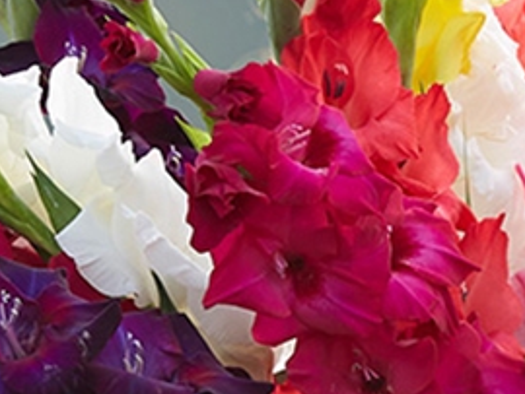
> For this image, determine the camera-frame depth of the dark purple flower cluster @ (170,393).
1.60 m
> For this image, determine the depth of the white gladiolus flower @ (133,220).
1.63 m
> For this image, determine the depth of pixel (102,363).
1.60 m
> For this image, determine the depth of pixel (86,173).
1.64 m
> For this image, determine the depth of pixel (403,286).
1.60 m
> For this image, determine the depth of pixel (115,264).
1.63 m
